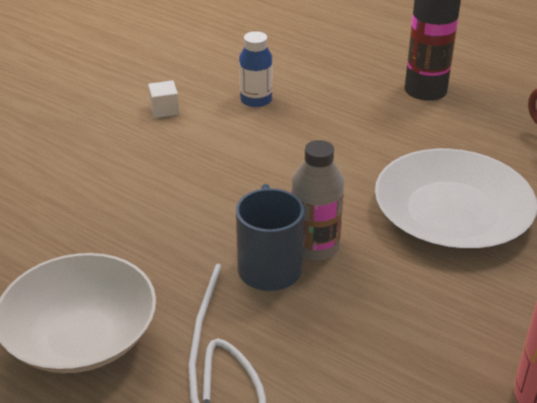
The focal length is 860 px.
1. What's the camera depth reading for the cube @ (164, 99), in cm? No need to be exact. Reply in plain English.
It's about 114 cm away.
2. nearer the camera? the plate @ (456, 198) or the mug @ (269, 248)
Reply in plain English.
The mug is nearer.
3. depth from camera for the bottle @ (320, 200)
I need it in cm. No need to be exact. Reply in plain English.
Looks like 89 cm.
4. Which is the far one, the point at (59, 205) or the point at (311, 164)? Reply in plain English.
The farther one is the point at (59, 205).
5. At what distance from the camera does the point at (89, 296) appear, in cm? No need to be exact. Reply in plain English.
It's roughly 88 cm from the lens.
